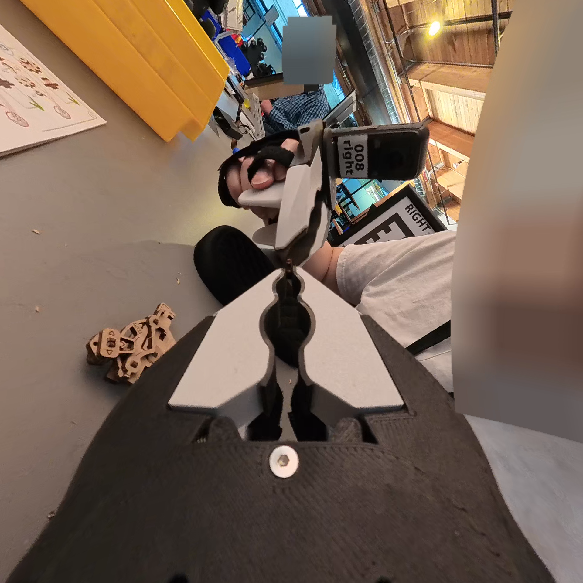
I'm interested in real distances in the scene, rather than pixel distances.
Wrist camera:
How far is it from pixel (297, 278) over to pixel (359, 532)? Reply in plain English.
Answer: Between pixel (297, 278) and pixel (359, 532), the distance is 92 mm.
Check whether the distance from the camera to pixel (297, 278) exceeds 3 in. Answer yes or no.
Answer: Yes.
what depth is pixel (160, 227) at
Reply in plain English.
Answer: From the viewpoint of this photo, pixel (160, 227) is 215 mm away.
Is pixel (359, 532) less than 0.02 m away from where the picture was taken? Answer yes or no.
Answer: No.
